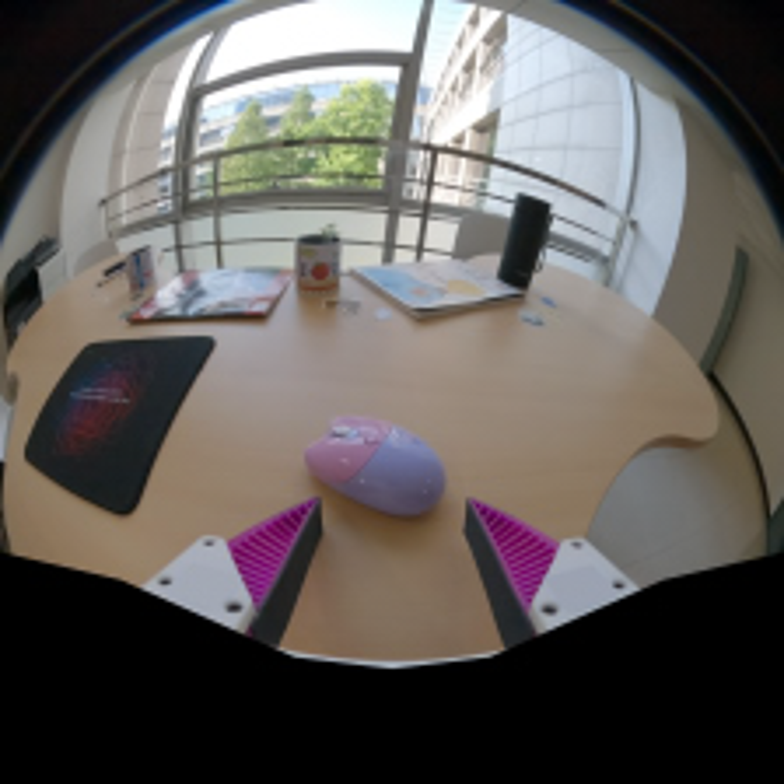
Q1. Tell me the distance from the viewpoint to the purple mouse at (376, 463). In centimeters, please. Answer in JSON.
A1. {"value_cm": 19.5}

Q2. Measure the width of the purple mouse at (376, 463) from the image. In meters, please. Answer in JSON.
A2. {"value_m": 0.054}

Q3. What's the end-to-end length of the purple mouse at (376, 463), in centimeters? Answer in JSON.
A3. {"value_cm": 8.6}

